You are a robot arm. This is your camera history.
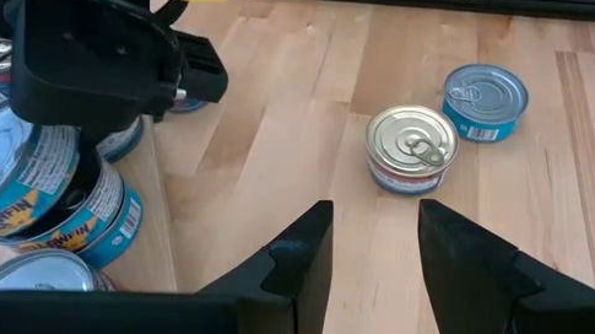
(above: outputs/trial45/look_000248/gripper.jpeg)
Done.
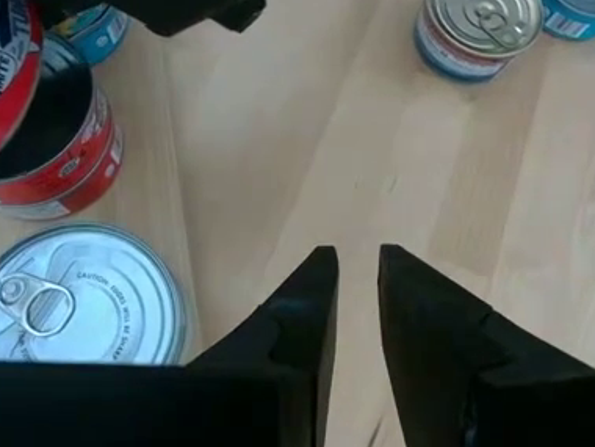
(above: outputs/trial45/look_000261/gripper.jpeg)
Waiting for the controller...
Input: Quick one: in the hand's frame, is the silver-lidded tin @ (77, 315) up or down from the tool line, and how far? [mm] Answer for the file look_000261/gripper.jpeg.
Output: down by 67 millimetres
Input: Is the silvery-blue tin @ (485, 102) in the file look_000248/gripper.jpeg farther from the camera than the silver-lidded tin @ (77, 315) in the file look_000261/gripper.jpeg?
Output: yep
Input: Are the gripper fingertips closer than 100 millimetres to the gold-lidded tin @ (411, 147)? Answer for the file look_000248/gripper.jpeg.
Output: nope
